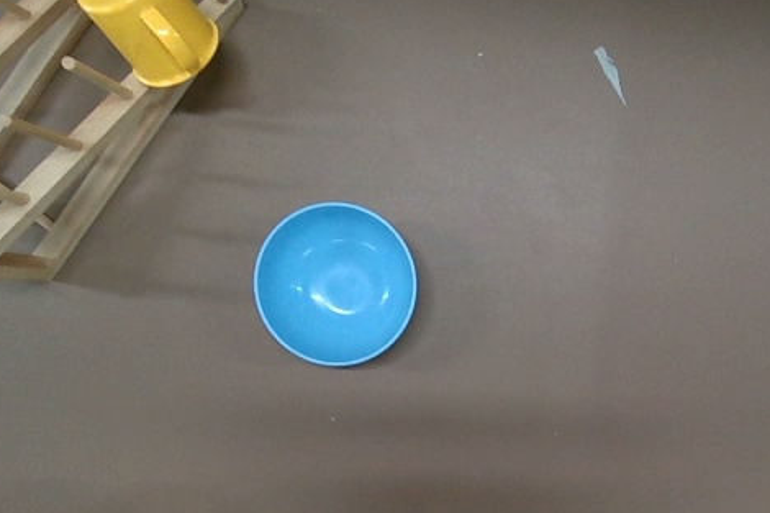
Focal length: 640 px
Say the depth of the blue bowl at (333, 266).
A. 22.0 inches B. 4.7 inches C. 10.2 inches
A
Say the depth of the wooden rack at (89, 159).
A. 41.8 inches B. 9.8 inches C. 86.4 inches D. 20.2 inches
D
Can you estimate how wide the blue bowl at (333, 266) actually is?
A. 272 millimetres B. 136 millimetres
B
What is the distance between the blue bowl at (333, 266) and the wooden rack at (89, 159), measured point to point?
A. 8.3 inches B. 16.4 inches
A
